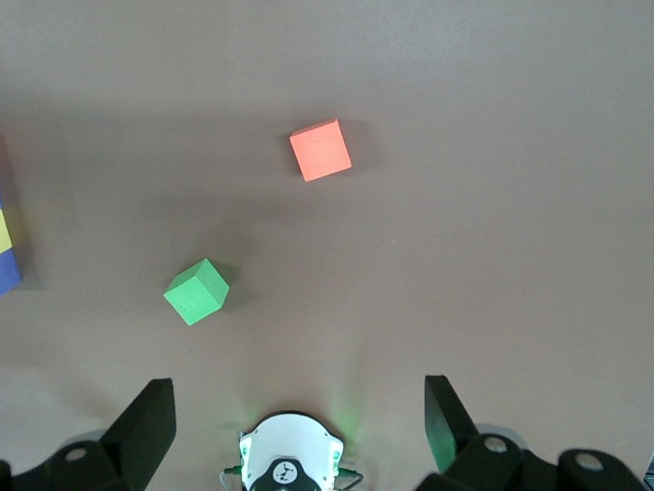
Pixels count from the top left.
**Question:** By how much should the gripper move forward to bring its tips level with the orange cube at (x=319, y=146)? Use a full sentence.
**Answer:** In the gripper's forward direction, the gap from the tips to the orange cube at (x=319, y=146) measures 38.1cm.

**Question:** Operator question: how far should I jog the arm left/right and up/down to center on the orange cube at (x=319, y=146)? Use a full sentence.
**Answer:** To center the orange cube at (x=319, y=146) on the tool axis, the gripper moves 0.4cm right and 12.0cm up.

